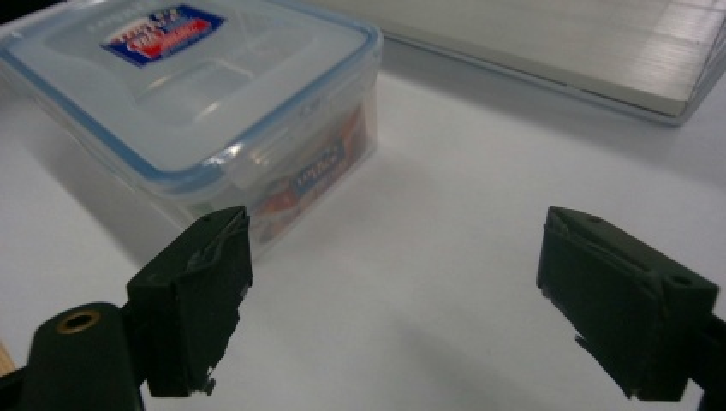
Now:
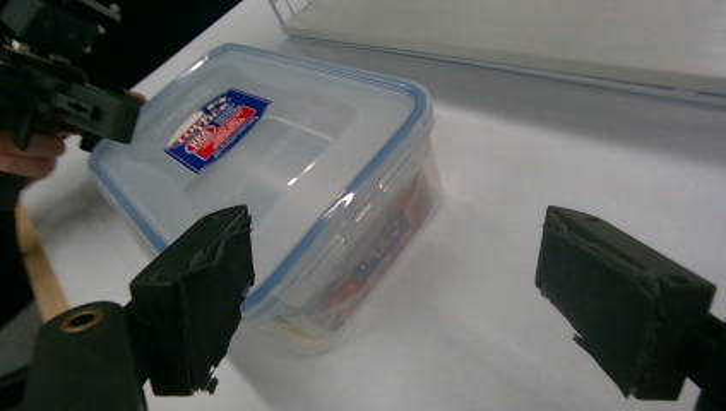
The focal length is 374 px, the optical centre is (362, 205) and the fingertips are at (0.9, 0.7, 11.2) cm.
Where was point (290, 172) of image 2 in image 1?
[242, 75]
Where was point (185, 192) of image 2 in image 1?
[125, 83]
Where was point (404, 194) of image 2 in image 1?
[347, 120]
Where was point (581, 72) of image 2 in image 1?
[504, 63]
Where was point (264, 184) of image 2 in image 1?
[213, 82]
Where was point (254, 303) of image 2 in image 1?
[188, 174]
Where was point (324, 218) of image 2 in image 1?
[274, 112]
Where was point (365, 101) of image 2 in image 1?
[321, 30]
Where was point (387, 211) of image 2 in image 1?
[331, 127]
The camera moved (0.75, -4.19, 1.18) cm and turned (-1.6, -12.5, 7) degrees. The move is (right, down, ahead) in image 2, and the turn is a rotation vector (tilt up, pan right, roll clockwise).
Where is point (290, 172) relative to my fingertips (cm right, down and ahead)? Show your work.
In image 1: (242, 75)
Lens distortion: small
With the camera's turn undone = (242, 75) rotated by (1.6, 12.5, -7) degrees = (312, 80)
Parallax in y = 80 - 172 = -92 px
Pixels from centre = 80 - 205 = -125 px
Depth = (focal length · move down - pixels from centre · move ahead) / parallax = (374 · (-4.19) - (-125) · 1.18) / (-92) = (-1567.06 - (-147.5)) / (-92) = -1419.56 / (-92) = 15.4 cm
Right of the camera = (x - centre x) · depth / focal length = (290 - 362) · 15.4 / 374 = -3.0 cm
Down from the camera = (y - centre y) · depth / focal length = (172 - 205) · 15.4 / 374 = -1.4 cm
From the fingertips = (right, down, depth) - fingertips = (-3.0, -1.4, 15.4) - (0.9, 0.7, 11.2) = (-3.9, -2.1, 4.2) cm
Between the fingers? no
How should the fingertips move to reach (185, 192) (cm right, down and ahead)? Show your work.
In image 1: (125, 83)
Lens distortion: small
With the camera's turn undone = (125, 83) rotated by (1.6, 12.5, -7) degrees = (214, 107)
Parallax in y = 107 - 192 = -85 px
Pixels from centre = 107 - 205 = -98 px
Depth = (focal length · move down - pixels from centre · move ahead) / parallax = (374 · (-4.19) - (-98) · 1.18) / (-85) = (-1567.06 - (-115.64)) / (-85) = -1451.42 / (-85) = 17.1 cm
Right of the camera = (x - centre x) · depth / focal length = (185 - 362) · 17.1 / 374 = -8.1 cm
Down from the camera = (y - centre y) · depth / focal length = (192 - 205) · 17.1 / 374 = -0.6 cm
From the fingertips = (right, down, depth) - fingertips = (-8.1, -0.6, 17.1) - (0.9, 0.7, 11.2) = (-9.0, -1.3, 5.9) cm
Between the fingers? no
